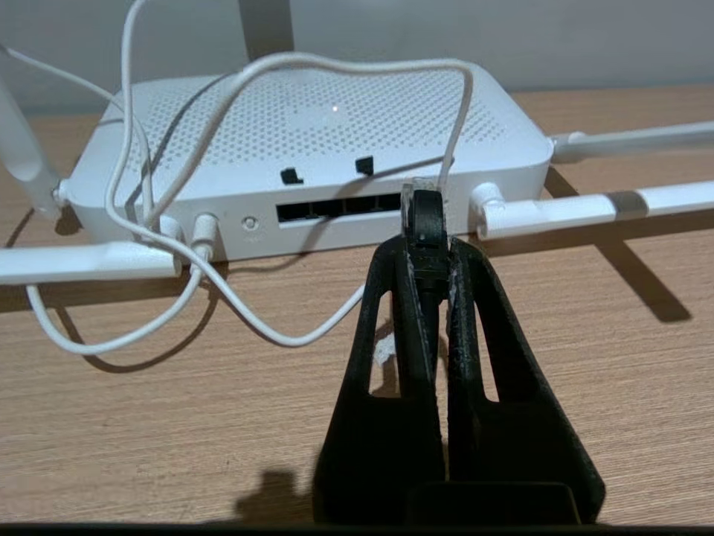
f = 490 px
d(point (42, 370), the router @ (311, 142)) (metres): 0.145
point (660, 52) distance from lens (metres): 0.361
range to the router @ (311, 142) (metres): 0.231
